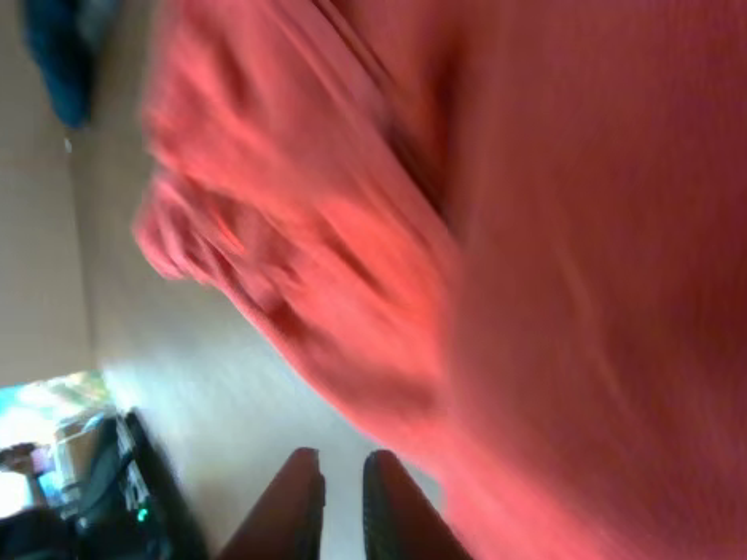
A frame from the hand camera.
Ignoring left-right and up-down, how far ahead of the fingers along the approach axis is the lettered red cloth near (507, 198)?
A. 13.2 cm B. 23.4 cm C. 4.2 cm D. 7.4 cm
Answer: C.
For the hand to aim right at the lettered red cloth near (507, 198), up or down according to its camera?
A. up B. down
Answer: A.
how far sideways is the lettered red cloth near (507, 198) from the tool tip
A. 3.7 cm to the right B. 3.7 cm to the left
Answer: A.
